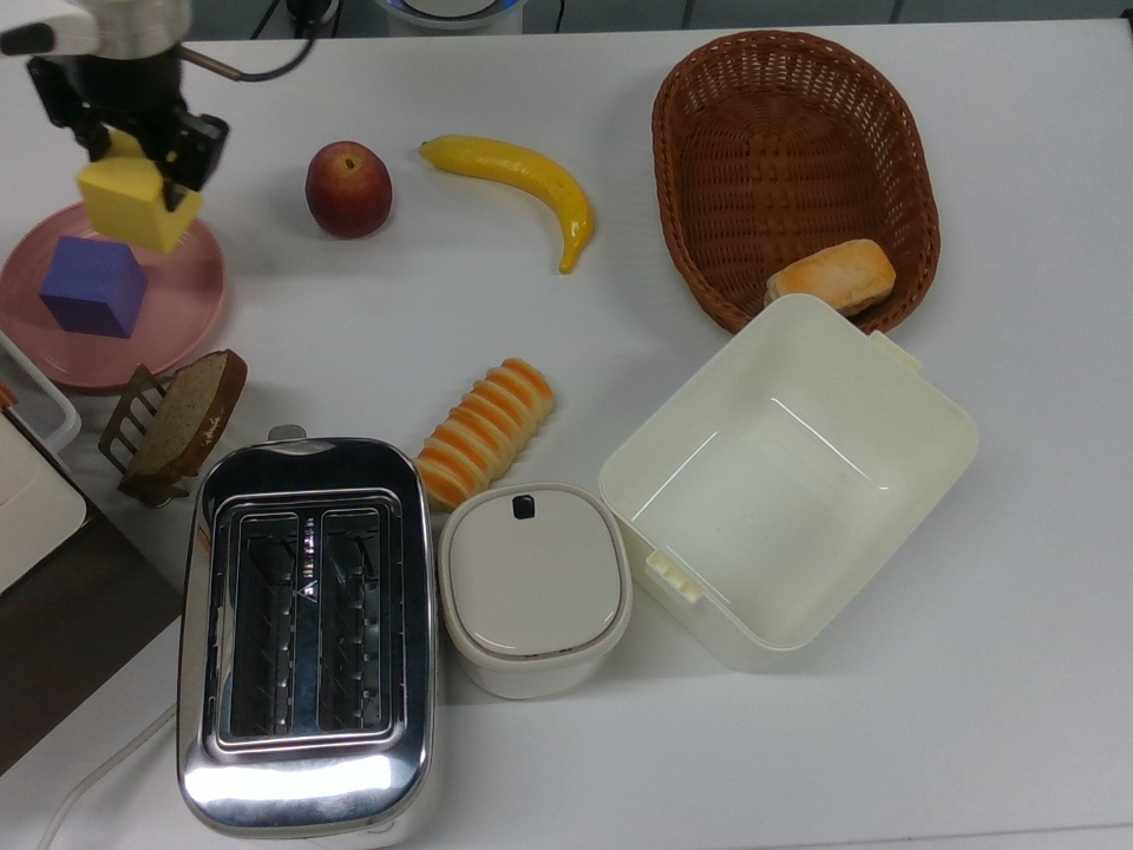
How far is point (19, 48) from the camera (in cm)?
61.3
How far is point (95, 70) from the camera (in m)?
0.655
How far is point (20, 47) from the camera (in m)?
0.613
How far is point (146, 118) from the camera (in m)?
0.720
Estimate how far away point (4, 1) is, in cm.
59.8
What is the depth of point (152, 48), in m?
0.641
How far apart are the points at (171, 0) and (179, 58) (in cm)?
6.9
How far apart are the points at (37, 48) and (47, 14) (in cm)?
2.7
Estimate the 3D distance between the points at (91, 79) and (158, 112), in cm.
5.3
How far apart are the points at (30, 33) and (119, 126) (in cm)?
13.2
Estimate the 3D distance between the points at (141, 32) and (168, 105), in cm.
8.3
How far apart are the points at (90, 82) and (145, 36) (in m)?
0.063
